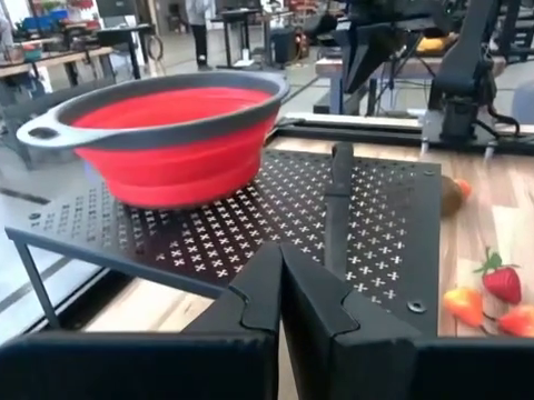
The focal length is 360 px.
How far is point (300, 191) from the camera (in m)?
0.309
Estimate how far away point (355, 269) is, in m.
0.216
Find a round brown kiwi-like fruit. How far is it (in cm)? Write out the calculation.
Pixel: (453, 198)
Edge pixels: (452, 179), (452, 215)
Size in the image = 215 − 179 = 36 px
True size ≈ 4.9 cm
Distance = focal length × true size ÷ size in the image = 360 × 4.9 ÷ 36 = 49.0 cm
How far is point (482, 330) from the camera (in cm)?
33.0
